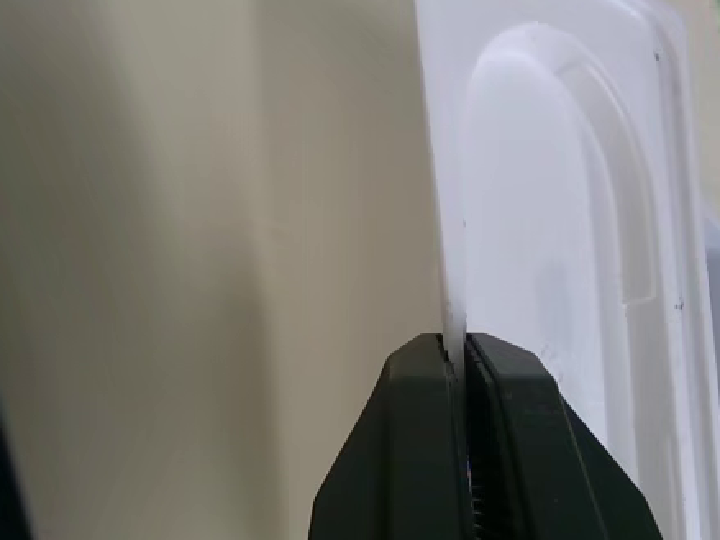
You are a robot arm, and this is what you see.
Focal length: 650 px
[request] What's the distance from my viewpoint to the surface at (x=338, y=476)?
[reply] approximately 6.7 cm
[request] What's the depth to the insert at (x=558, y=217)?
[reply] approximately 15.0 cm
[request] ok so the surface at (x=666, y=209) and the surface at (x=169, y=66), which one is further away from the camera in this shot
[reply] the surface at (x=666, y=209)
